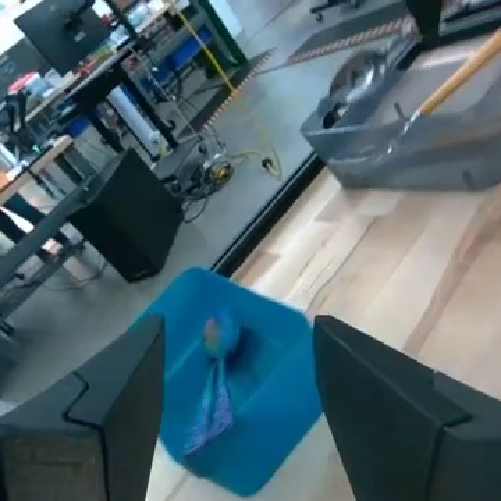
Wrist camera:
The blue bin at (276, 405) is located 198 mm from the end effector's fingertips.
